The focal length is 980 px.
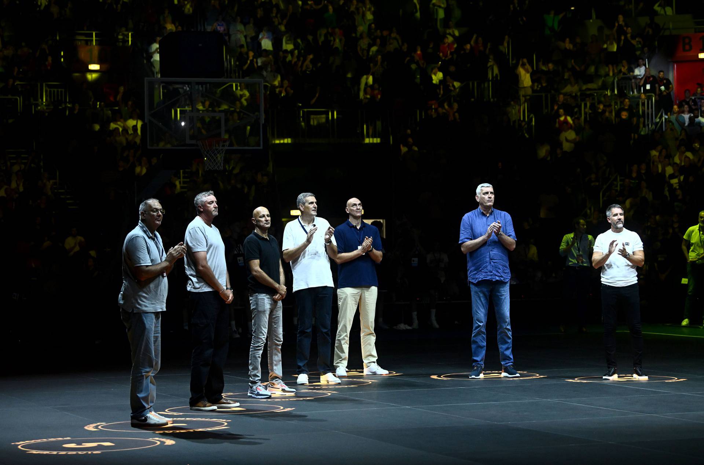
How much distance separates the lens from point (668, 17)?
1182 inches

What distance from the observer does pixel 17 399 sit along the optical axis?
10.5 metres

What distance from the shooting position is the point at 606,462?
22.2 ft

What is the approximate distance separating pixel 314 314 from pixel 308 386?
833 centimetres

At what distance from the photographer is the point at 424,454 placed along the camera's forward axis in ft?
23.4

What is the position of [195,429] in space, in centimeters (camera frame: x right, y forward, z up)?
(-134, 834, -168)

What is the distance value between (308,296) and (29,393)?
11.0 feet

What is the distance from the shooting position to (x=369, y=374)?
12516 millimetres

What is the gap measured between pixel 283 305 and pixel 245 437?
11833mm

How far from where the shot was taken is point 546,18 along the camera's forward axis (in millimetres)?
28547

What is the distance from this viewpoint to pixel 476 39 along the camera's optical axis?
86.4ft

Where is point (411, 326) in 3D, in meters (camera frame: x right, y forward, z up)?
(1.22, 19.89, -1.90)

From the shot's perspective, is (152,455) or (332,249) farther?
(332,249)

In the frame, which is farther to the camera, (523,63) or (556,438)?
(523,63)

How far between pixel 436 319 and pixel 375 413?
11466mm

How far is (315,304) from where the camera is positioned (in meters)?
12.0

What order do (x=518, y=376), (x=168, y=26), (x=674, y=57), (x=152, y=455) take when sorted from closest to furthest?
(x=152, y=455) → (x=518, y=376) → (x=168, y=26) → (x=674, y=57)

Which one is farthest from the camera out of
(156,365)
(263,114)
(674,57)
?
(674,57)

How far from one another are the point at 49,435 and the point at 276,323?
10.3ft

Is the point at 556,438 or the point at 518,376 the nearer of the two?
the point at 556,438

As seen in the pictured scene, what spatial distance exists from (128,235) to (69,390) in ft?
12.1

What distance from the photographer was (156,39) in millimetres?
22984

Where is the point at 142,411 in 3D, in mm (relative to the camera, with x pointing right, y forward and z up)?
(-1824, 8484, -1558)
